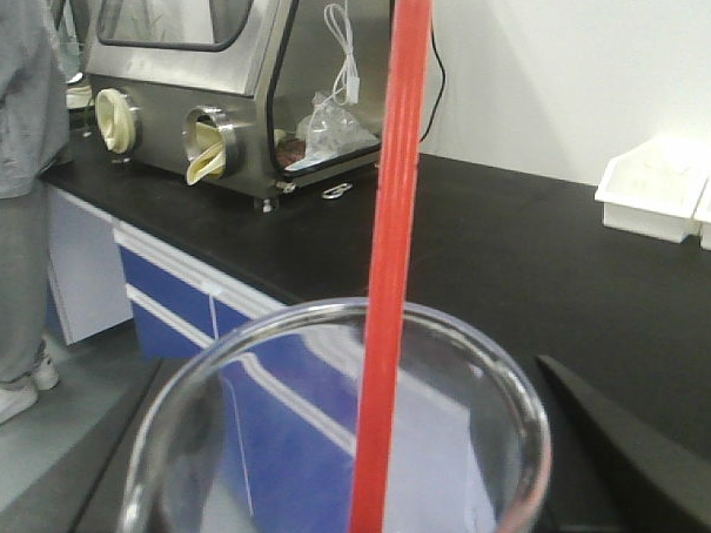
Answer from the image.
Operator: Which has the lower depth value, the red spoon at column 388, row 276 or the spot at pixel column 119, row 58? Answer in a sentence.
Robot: The red spoon at column 388, row 276 sits closer.
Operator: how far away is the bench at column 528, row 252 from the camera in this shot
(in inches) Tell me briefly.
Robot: Estimated at 37.6 inches.
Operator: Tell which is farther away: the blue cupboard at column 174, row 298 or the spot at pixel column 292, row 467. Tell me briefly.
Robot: Looks like the blue cupboard at column 174, row 298.
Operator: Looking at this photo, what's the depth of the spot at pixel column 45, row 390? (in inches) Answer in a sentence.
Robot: The camera is 74.5 inches from the spot at pixel column 45, row 390.
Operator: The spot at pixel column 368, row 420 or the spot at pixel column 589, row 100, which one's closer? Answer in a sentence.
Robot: The spot at pixel column 368, row 420 is nearer.
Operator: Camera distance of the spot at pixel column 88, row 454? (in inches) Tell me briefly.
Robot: Roughly 3.5 inches from the viewpoint.
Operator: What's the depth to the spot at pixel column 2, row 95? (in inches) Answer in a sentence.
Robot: I'd say 52.8 inches.
